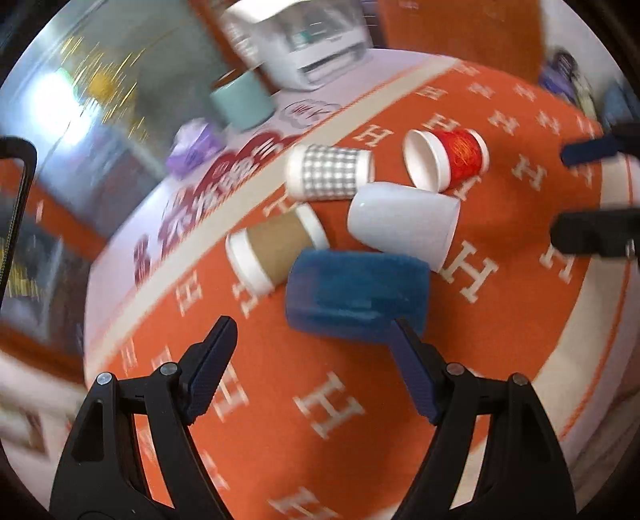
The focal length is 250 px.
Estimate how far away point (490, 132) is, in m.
0.258
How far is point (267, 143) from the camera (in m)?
0.427
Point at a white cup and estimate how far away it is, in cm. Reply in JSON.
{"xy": [396, 219], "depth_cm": 19.0}
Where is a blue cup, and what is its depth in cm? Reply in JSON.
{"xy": [347, 295], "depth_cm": 16.7}
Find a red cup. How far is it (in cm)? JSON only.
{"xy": [439, 159], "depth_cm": 19.7}
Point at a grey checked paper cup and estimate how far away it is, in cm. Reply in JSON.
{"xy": [319, 172], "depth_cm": 24.5}
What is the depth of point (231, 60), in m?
0.479
